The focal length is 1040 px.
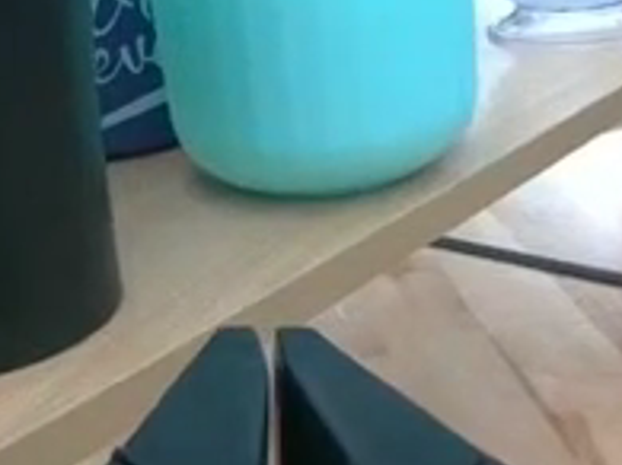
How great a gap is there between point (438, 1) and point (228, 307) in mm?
94

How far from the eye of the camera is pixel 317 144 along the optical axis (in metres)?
0.26

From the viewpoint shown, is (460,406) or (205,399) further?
(460,406)

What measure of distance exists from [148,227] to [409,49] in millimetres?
79

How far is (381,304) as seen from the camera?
53.6 cm

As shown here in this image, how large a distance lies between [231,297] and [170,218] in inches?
2.09

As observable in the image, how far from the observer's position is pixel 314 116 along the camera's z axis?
0.827 ft

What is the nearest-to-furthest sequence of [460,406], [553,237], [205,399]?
[205,399] → [460,406] → [553,237]

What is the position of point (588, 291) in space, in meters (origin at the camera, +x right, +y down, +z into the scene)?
(0.133, 0.028, 0.527)

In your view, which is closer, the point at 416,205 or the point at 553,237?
the point at 416,205

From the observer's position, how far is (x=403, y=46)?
9.92 inches

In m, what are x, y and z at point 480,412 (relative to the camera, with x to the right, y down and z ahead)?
(0.067, 0.073, 0.435)

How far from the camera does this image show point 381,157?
0.26 metres

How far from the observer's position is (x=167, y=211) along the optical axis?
273 millimetres

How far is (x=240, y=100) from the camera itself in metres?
0.25

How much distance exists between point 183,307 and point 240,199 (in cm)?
6.2

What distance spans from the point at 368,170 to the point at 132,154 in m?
0.09

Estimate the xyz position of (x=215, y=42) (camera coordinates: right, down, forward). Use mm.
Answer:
(-24, -46, 247)

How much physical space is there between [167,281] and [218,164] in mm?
44

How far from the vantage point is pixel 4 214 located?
0.19 meters

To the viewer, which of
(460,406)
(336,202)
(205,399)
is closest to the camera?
(205,399)

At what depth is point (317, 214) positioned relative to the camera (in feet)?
0.85

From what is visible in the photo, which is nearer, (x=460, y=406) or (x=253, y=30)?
(x=253, y=30)
